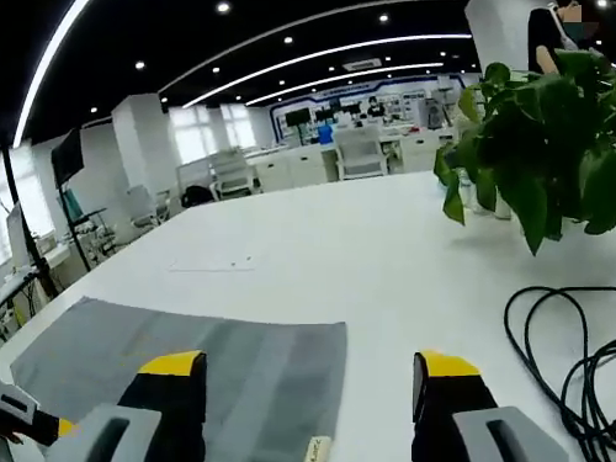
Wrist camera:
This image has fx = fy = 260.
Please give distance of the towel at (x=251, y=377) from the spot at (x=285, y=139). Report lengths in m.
Looks like 6.12 metres.
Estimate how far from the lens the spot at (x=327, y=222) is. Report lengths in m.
That's 0.61 metres.
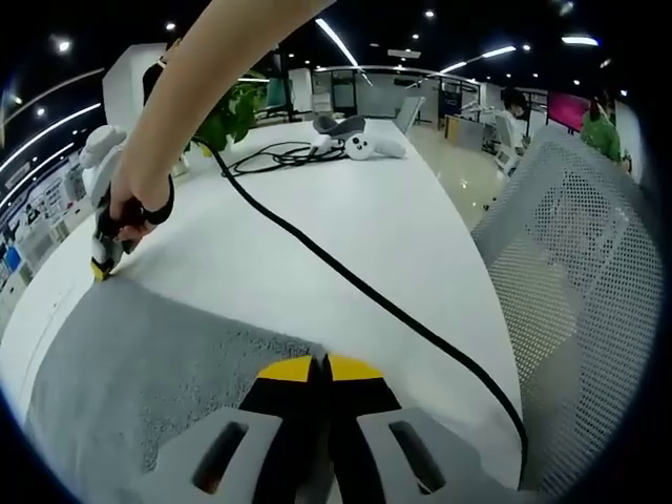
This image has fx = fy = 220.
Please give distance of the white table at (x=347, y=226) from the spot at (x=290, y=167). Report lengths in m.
Looks like 0.27 metres.
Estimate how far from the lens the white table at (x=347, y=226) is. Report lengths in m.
That's 0.24 metres.
